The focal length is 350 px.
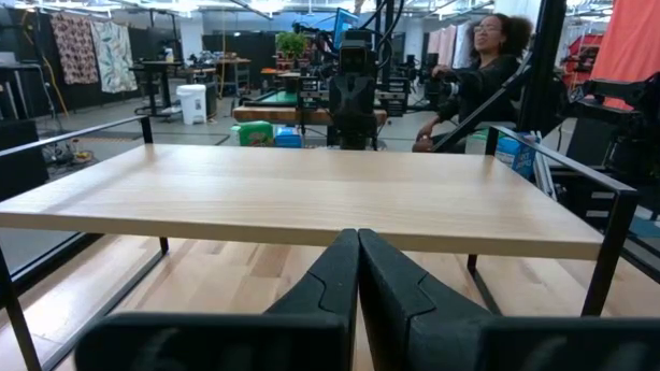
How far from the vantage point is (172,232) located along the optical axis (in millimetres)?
230

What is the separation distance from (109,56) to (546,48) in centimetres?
518.1

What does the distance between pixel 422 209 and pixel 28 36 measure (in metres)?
4.900

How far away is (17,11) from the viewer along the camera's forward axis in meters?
3.556

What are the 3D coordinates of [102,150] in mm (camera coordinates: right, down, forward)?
(-2600, -406, 3942)

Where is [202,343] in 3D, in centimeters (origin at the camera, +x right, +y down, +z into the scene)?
(-1.3, 1.6, 3.5)

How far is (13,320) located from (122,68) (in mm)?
5275

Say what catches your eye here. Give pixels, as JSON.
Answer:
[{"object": "person", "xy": [488, 54]}]

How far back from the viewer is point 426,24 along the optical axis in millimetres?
3223

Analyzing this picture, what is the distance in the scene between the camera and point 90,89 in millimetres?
4602

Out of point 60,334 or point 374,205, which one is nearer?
point 374,205

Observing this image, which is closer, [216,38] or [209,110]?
[216,38]

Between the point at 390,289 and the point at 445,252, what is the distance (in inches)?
6.47

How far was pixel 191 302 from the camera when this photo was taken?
1.228 ft

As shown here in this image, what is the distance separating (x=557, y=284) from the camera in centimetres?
41.0

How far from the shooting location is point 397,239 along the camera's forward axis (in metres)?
0.219

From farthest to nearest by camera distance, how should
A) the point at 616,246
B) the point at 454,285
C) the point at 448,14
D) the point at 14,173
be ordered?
the point at 448,14
the point at 14,173
the point at 454,285
the point at 616,246

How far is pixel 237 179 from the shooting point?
30.8 cm
